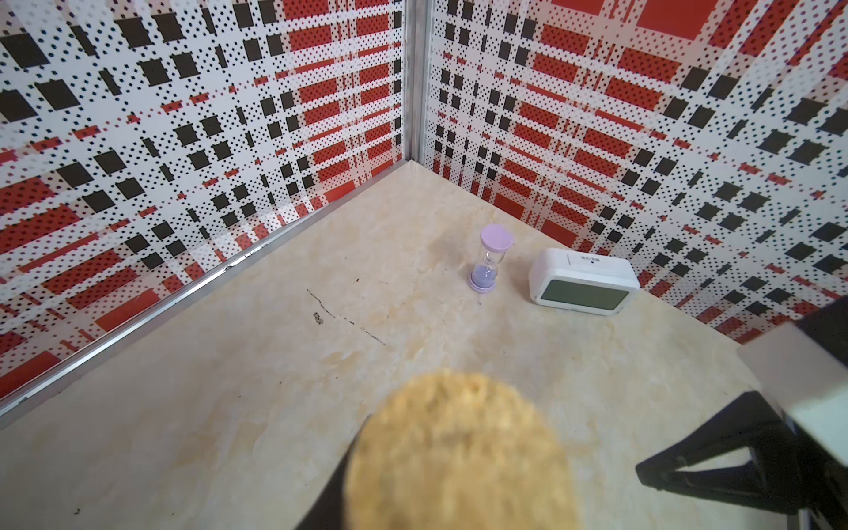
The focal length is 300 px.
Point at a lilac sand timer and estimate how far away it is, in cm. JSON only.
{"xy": [496, 240], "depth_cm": 40.2}
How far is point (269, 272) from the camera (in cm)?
45.6
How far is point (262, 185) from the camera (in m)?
0.486
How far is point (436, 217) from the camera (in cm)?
56.1
